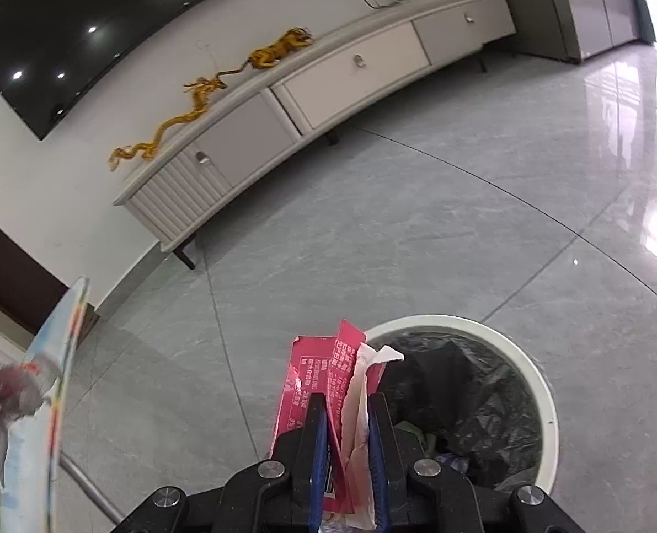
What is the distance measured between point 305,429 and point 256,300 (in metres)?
0.841

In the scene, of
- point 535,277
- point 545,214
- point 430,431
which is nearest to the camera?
point 430,431

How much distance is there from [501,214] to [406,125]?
625mm

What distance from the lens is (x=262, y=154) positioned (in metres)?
1.125

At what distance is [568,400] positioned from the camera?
399 millimetres

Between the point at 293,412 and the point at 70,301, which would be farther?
the point at 70,301

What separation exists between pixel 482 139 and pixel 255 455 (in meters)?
1.045

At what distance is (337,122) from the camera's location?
1180mm

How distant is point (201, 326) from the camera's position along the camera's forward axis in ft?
3.162

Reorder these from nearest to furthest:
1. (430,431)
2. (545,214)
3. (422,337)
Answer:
(422,337) → (430,431) → (545,214)

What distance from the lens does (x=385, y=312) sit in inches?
26.85

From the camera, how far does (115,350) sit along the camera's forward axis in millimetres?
1203

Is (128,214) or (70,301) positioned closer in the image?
(70,301)

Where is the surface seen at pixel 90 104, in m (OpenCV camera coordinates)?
(-0.921, -0.678, 0.977)

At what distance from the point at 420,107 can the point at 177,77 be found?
0.955 metres

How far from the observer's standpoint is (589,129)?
75.4 cm

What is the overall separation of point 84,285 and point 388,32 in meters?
1.243

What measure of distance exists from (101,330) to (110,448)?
77.5 centimetres

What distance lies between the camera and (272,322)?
822mm

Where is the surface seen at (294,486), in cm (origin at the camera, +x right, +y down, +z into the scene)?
(-0.9, 5.0, 6.6)

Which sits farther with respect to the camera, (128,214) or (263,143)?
(128,214)

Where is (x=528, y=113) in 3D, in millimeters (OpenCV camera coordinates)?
(656, -549, 920)

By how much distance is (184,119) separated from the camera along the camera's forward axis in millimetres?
1090
